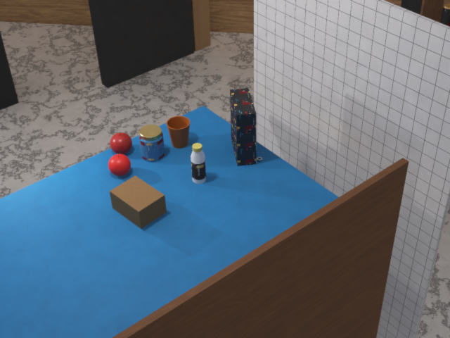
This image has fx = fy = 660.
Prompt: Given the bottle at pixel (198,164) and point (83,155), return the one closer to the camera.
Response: bottle at pixel (198,164)

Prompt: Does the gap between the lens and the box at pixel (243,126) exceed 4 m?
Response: no

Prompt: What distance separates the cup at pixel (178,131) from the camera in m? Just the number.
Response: 2.19

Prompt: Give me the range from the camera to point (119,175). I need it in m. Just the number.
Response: 2.12

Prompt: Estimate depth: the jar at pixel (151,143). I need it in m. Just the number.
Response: 2.14

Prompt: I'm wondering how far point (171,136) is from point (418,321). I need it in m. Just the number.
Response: 1.11

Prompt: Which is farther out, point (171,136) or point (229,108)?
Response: point (229,108)

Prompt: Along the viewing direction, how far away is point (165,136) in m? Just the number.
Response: 2.30

